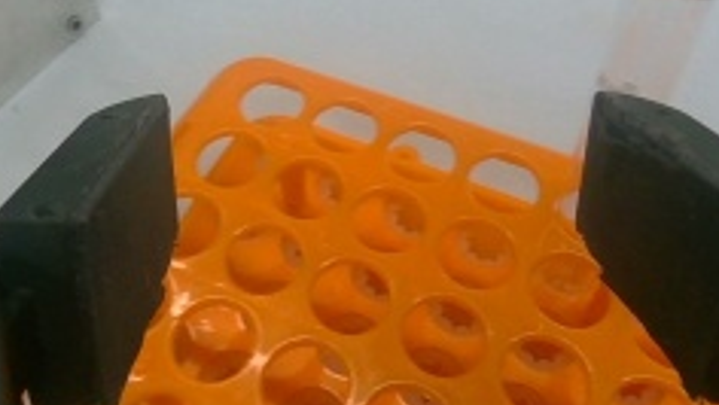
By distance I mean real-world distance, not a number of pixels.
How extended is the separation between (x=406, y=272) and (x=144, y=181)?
8.2 centimetres

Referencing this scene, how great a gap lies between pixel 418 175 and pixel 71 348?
113mm

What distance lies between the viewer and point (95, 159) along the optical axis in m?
0.079

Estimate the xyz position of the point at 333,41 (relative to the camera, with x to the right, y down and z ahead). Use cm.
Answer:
(-1.1, -6.6, 26.7)

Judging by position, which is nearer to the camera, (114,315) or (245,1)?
(114,315)

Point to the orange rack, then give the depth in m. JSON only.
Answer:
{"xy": [373, 345], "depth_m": 0.146}

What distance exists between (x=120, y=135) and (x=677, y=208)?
0.070 metres

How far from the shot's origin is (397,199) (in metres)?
0.169

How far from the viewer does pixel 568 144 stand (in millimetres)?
239

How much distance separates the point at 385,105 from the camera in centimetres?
18.5

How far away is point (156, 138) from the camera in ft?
0.301

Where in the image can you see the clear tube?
(662, 25)

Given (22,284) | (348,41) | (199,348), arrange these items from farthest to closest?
(348,41) → (199,348) → (22,284)

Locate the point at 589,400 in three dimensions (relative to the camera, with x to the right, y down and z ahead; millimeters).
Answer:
(47, 40, 141)

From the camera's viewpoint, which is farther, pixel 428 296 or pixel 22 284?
pixel 428 296

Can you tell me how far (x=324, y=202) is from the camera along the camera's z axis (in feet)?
0.560

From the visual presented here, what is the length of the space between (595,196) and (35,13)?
223 mm

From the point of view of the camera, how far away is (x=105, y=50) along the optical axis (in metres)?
0.263

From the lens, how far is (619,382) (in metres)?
0.143
